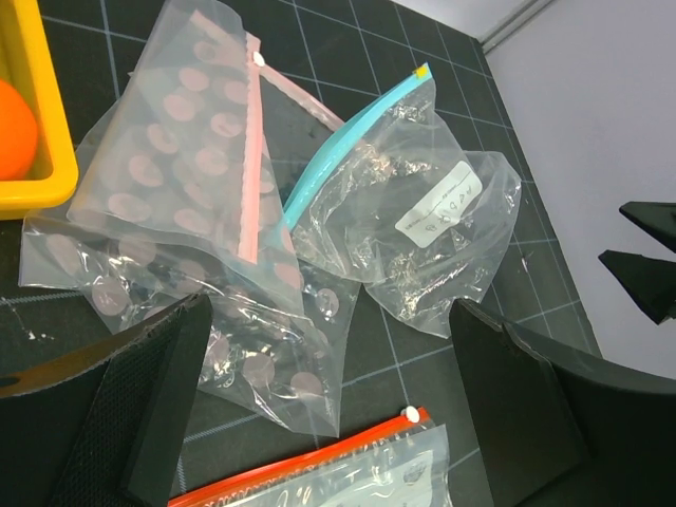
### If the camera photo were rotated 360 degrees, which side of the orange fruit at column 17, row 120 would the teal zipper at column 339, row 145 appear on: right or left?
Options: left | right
right

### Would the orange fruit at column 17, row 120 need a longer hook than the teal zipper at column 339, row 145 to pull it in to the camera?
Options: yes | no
no

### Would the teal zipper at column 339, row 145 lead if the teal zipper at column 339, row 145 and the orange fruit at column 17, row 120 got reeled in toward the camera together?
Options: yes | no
no

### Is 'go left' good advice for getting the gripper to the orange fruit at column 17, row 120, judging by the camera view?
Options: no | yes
yes

